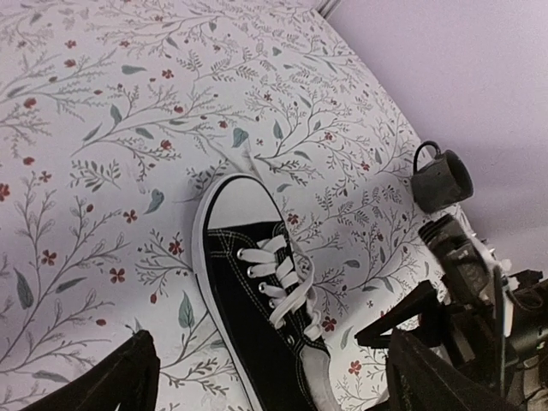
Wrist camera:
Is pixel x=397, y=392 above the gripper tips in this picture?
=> no
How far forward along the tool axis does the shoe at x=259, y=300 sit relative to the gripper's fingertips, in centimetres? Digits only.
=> 10.9
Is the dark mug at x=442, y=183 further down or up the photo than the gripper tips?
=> up
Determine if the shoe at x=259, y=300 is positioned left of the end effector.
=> yes
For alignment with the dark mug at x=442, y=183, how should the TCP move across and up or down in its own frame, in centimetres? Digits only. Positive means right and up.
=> (+27.6, -6.7)
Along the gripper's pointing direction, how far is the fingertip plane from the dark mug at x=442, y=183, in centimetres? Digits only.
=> 33.0
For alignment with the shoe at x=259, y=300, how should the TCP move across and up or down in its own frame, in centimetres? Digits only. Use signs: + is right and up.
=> (-1.0, -8.3)
